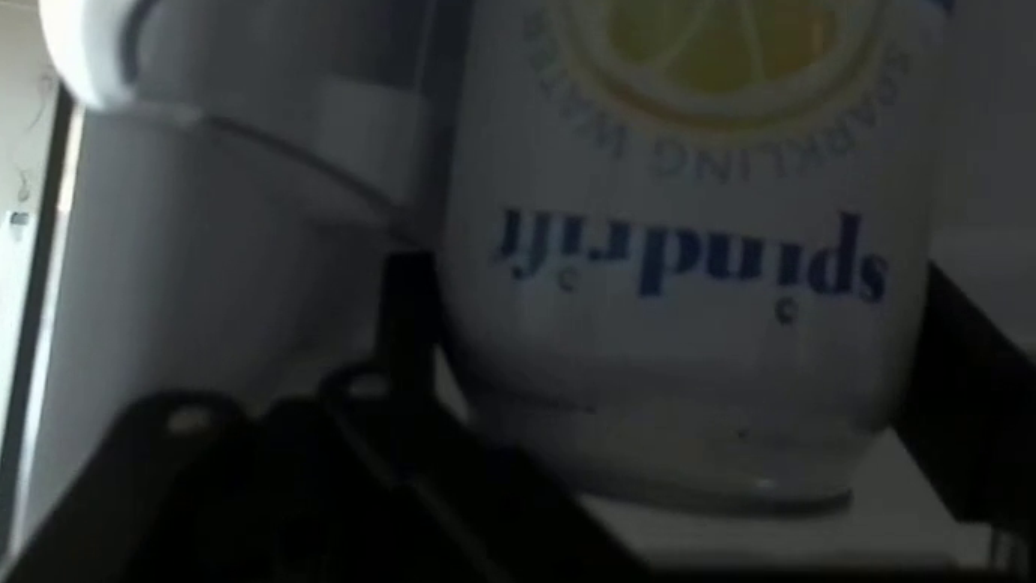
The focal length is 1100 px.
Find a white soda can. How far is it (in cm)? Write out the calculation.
Location: (688, 221)
Edge pixels: (449, 199), (926, 242)
Apparent size = √((926 − 449)² + (242 − 199)²) = 479 px
Physical size ≈ 5.7 cm
Distance from the camera = focal length × physical size / apparent size = 1100 × 5.7 / 479 = 13.1 cm
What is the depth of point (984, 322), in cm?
13.8
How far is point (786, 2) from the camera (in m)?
0.123
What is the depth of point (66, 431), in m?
0.117
